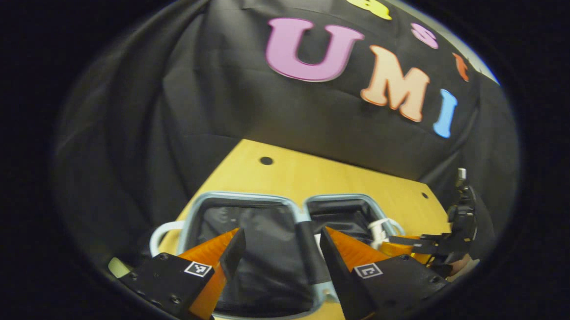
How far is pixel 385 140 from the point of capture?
569 mm

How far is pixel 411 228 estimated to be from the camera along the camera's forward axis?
0.36 meters

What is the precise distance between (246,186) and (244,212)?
148mm

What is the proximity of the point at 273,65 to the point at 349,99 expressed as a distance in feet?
1.01

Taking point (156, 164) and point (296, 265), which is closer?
point (296, 265)

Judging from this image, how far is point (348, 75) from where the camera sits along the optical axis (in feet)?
1.48

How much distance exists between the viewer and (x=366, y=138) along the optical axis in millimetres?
579

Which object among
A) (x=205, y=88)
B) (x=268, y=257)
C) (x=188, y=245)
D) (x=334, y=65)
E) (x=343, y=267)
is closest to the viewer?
(x=343, y=267)

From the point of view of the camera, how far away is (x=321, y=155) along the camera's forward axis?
2.161 ft

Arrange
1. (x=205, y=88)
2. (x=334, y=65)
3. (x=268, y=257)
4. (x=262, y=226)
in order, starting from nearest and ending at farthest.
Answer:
(x=268, y=257) → (x=262, y=226) → (x=334, y=65) → (x=205, y=88)

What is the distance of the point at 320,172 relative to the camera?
0.59m

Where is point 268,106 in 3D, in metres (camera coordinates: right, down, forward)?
(-0.063, -0.231, 0.563)

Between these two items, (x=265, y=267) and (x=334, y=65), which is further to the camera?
(x=334, y=65)

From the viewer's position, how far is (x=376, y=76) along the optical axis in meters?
0.43

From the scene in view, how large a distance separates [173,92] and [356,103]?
2.462ft

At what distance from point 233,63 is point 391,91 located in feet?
2.02

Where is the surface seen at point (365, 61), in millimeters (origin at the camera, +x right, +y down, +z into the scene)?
(288, -415, 407)

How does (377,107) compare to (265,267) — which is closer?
(265,267)

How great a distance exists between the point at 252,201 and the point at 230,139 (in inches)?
18.08

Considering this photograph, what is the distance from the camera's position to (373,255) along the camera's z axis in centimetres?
7.3

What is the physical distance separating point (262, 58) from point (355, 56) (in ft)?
1.09

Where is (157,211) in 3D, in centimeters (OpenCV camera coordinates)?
(-67.2, 29.8, 58.1)

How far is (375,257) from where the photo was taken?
0.228 ft
